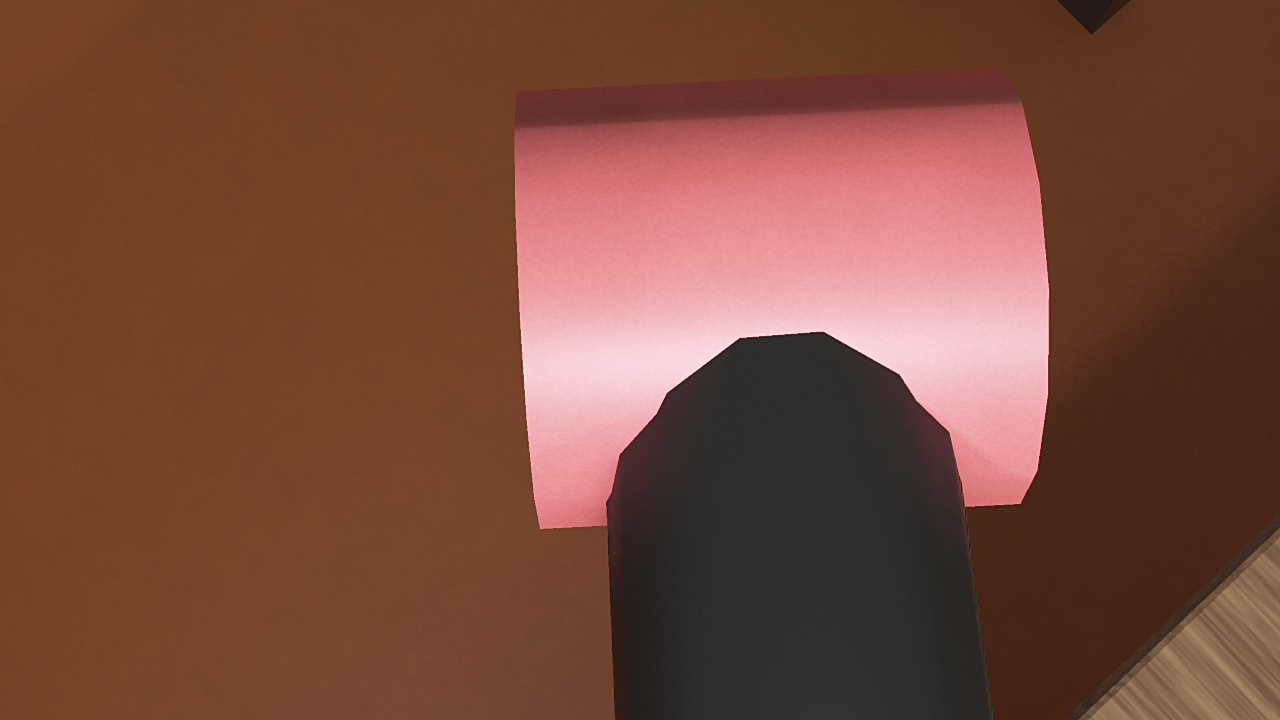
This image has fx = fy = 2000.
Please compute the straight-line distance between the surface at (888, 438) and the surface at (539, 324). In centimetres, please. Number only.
5.7
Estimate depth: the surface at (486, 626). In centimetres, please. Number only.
155.4
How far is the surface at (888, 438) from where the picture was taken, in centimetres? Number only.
30.7
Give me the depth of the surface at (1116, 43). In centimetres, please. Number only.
164.0
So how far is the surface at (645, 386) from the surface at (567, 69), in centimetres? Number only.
134.6
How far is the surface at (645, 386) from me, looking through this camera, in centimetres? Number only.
31.4
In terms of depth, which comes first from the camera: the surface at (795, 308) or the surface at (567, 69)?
surface at (795, 308)
